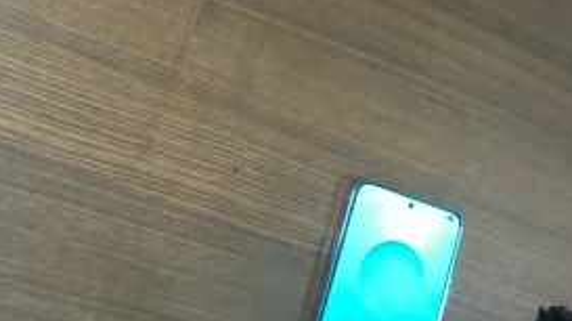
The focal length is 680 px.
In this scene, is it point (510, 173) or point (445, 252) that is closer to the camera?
point (445, 252)

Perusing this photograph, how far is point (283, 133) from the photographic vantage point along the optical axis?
1.177ft

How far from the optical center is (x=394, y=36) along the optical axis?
15.21 inches

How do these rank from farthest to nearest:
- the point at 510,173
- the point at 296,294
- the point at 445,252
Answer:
the point at 510,173 > the point at 445,252 > the point at 296,294

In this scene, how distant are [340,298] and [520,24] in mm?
201

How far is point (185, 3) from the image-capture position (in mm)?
338

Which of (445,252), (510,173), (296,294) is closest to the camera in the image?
(296,294)

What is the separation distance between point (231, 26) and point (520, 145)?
0.19 metres

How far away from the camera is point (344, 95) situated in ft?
1.23

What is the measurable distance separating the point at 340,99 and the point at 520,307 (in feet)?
0.55

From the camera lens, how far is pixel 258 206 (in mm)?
353

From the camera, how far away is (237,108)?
349 mm

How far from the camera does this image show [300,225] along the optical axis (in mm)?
362

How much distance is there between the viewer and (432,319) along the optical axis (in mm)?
384

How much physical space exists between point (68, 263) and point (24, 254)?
0.067 feet

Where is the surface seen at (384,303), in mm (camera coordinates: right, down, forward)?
(51, 75, 374)

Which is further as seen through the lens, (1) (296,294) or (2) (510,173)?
(2) (510,173)

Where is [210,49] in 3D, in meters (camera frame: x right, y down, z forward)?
(-0.039, -0.057, 0.343)

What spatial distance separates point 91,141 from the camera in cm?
31.9

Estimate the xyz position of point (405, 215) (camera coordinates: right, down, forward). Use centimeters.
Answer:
(6.3, 2.9, 37.8)

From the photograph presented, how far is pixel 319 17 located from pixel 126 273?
0.17m

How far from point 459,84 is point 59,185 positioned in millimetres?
233
